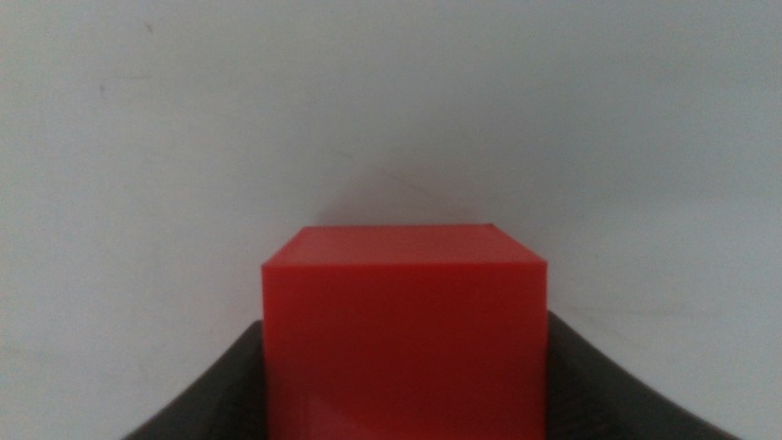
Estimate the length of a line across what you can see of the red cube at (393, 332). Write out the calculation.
True size ≈ 5.2 cm
Opposite edges: (263, 334), (546, 331)
Size in pixels = √((546 − 263)² + (334 − 331)²) = 283 px
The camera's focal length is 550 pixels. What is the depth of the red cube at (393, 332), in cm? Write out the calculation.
Distance from the camera = focal length × true size ÷ size in pixels = 550 × 5.2 ÷ 283 = 10.1 cm
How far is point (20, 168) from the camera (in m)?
0.15
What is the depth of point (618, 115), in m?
0.16
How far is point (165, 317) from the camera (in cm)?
15.0
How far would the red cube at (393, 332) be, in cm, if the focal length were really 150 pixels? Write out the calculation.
Distance from the camera = focal length × true size ÷ size in pixels = 150 × 5.2 ÷ 283 = 2.8 cm
